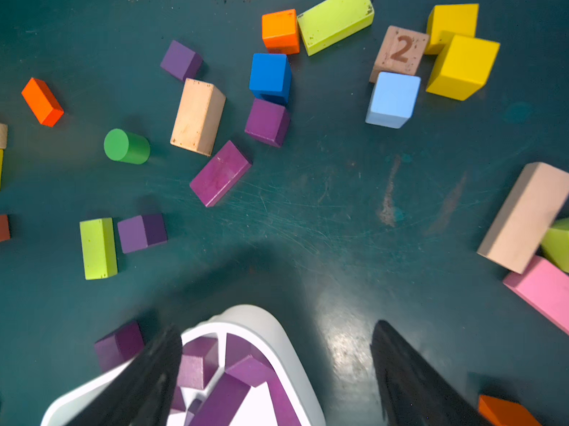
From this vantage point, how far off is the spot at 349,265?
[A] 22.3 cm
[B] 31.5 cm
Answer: [A] 22.3 cm
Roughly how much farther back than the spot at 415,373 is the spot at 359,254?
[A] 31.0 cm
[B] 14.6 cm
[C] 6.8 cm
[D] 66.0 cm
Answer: [B] 14.6 cm
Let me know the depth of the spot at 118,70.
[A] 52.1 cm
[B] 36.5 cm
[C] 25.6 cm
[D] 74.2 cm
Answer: [C] 25.6 cm
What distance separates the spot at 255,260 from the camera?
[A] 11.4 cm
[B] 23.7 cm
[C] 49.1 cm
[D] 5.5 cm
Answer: [B] 23.7 cm
